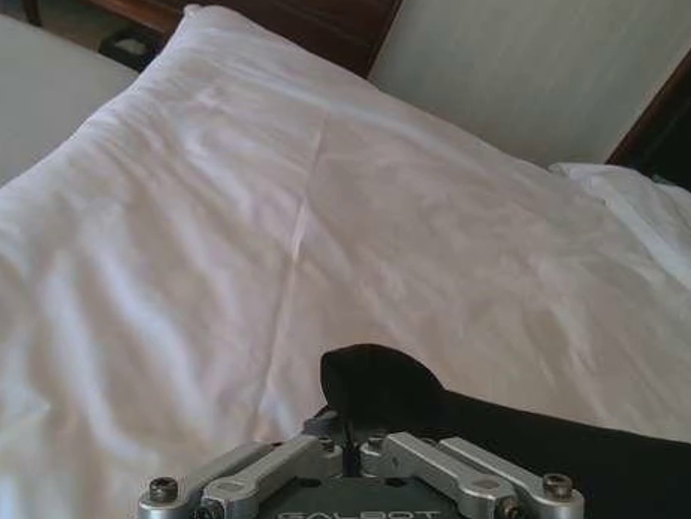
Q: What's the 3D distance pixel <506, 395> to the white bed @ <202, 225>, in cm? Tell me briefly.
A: It's about 36.7 cm.
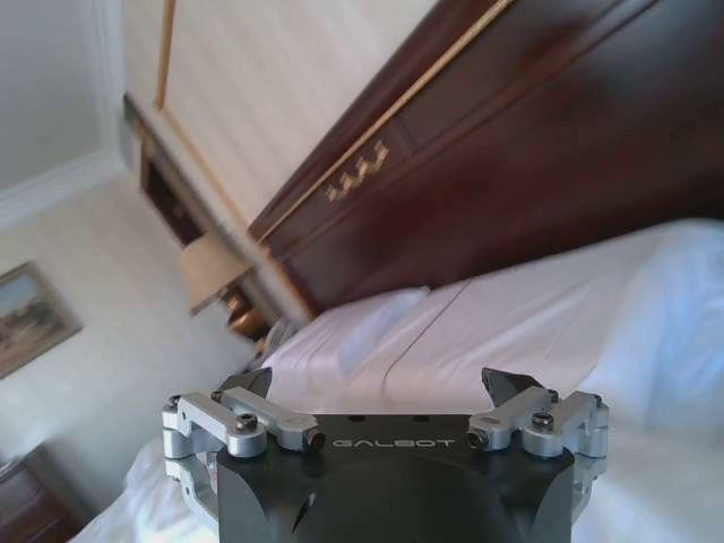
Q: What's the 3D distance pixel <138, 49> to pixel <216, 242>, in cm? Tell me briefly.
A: It's about 99.2 cm.
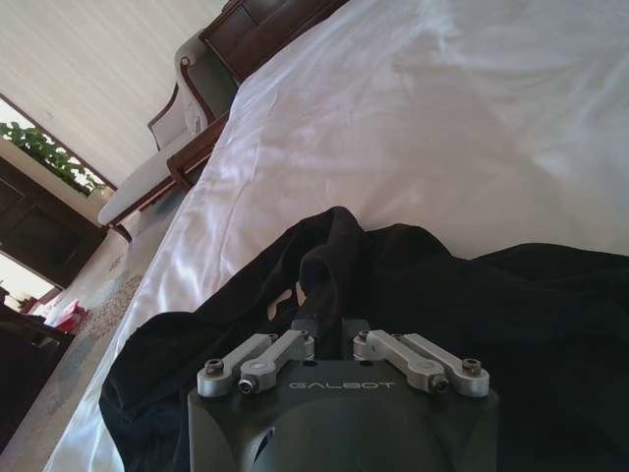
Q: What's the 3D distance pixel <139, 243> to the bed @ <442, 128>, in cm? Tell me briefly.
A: It's about 355.6 cm.
